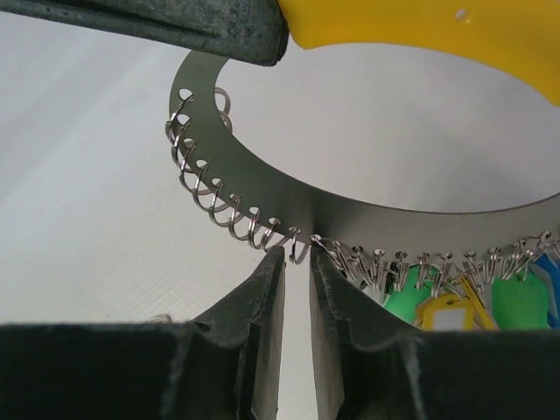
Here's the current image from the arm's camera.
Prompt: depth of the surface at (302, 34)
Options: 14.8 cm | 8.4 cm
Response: 8.4 cm

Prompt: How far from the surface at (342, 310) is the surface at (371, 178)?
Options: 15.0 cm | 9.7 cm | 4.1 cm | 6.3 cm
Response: 15.0 cm

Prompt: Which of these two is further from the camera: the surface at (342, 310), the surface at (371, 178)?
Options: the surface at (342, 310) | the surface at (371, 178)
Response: the surface at (371, 178)

